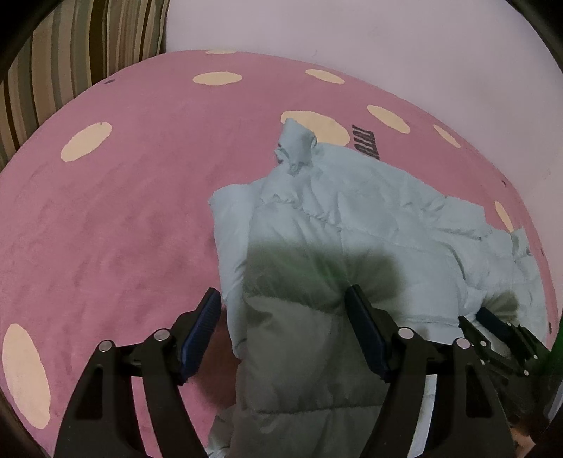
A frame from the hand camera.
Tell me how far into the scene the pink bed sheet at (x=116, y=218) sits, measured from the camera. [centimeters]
14.2
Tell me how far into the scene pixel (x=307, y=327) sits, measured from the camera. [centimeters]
10.9
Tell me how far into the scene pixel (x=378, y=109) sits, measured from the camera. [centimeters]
39.5
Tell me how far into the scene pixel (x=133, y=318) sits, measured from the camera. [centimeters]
10.8
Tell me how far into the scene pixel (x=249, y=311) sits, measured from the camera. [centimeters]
11.2
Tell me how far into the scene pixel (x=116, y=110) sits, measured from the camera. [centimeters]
23.7
